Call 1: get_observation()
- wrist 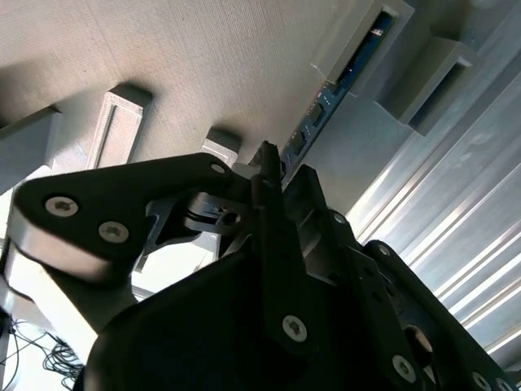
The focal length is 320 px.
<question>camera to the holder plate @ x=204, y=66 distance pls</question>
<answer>0.144 m</answer>
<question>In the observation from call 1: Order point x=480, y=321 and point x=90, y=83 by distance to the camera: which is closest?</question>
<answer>Point x=90, y=83</answer>
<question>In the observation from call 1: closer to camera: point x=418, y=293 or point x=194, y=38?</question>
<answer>Point x=418, y=293</answer>
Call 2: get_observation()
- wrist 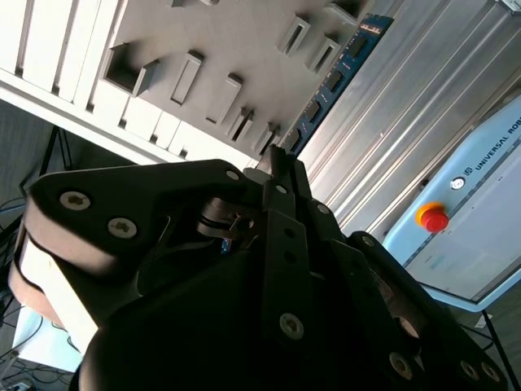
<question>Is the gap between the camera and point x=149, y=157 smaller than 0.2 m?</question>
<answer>No</answer>
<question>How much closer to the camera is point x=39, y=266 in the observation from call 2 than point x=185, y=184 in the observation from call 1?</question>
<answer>0.024 m</answer>
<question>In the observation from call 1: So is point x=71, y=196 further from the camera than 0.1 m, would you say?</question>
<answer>No</answer>
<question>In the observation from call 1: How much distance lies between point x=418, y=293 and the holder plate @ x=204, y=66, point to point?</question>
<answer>0.124 m</answer>
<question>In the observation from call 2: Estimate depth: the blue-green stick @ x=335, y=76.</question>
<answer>0.161 m</answer>
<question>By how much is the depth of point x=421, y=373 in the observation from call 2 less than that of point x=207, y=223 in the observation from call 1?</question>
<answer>0.042 m</answer>
